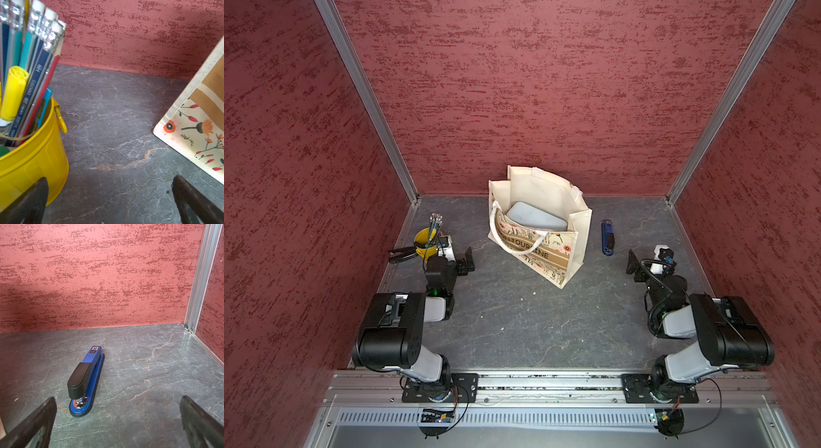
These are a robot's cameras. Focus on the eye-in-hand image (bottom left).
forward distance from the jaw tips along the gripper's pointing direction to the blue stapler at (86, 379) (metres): 0.10
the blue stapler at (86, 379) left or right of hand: left
